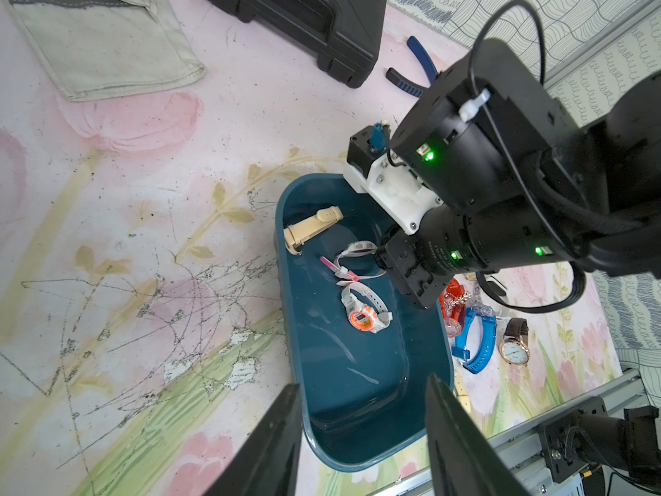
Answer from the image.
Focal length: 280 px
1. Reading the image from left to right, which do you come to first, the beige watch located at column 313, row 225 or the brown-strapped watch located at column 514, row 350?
the beige watch
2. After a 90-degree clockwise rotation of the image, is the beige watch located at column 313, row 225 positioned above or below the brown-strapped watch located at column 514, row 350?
above
